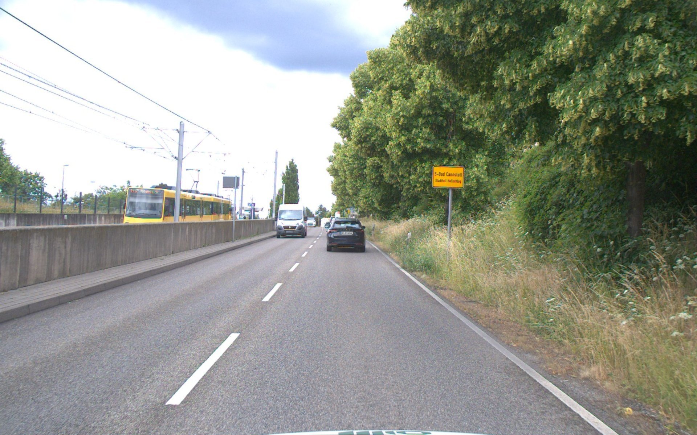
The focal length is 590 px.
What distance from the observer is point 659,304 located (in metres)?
6.76

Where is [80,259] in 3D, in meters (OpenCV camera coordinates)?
(-6.08, 0.96, 13.02)

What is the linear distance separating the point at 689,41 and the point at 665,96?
0.99m

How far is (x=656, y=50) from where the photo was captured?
21.8 ft

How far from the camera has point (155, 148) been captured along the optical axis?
37.8 metres

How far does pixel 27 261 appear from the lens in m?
10.8

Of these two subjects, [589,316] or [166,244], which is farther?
[166,244]

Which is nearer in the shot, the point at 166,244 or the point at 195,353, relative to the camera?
the point at 195,353

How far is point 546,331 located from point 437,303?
2.87 m

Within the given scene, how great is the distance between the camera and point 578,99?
7074mm

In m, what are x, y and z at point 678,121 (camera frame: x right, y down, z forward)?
(3.97, -1.08, 7.17)

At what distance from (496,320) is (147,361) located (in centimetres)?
535

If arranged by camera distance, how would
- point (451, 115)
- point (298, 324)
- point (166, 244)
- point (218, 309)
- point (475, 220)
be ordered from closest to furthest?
point (298, 324) < point (218, 309) < point (166, 244) < point (475, 220) < point (451, 115)

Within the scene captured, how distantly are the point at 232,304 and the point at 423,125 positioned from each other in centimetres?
1366

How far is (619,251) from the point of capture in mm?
9496

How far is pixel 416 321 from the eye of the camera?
8.86m

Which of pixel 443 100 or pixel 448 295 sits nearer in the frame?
pixel 448 295

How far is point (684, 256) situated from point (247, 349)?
6552mm

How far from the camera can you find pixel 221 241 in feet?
94.7

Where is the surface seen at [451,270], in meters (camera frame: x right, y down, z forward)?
(2.64, 1.48, 15.95)

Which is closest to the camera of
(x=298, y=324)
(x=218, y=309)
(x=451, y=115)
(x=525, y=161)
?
(x=298, y=324)

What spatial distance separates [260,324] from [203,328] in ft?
2.63

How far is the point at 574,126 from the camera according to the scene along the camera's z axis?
779cm
